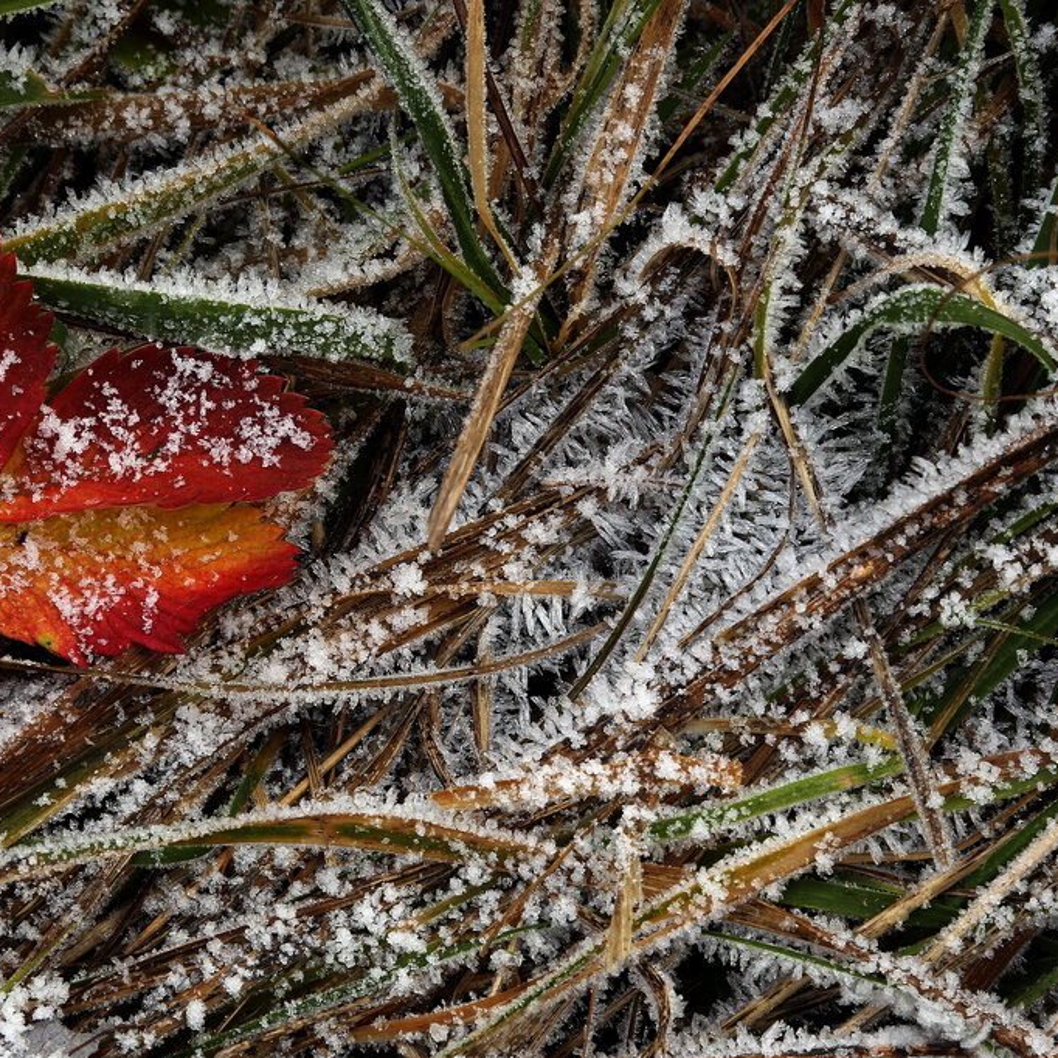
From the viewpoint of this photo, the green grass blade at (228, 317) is 15.1 cm away.
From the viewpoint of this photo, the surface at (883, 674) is 15.2 cm away.
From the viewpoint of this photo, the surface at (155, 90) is 16.1 cm away.
